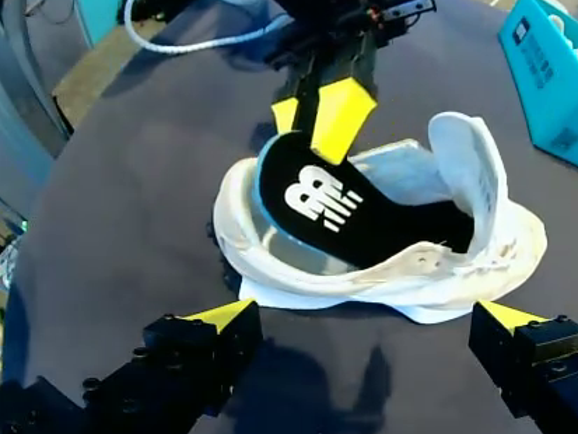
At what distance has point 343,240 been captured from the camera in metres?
0.16

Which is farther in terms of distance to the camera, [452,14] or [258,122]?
[452,14]

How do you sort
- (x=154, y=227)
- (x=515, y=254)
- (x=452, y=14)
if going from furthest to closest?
(x=452, y=14), (x=154, y=227), (x=515, y=254)

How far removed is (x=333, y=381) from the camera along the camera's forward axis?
0.21m

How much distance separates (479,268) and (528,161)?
0.828 feet

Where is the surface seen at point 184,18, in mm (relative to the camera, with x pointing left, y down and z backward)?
(219, -346, -430)

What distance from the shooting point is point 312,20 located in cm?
17.6

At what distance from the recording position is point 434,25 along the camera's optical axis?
0.43 metres

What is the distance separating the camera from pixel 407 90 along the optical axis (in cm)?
34.3

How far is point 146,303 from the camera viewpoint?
0.24 m

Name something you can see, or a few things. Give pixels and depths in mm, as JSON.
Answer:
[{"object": "black insole", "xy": [321, 196], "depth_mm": 155}]

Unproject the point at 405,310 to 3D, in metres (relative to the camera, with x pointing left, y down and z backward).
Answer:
(-0.091, 0.078, -0.218)

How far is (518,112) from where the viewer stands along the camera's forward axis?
1.097 feet

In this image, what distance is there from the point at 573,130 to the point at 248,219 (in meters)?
0.43

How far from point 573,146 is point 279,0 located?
433 mm

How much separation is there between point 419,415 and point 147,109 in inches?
17.39

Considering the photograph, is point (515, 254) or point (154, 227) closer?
point (515, 254)

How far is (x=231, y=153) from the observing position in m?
0.30
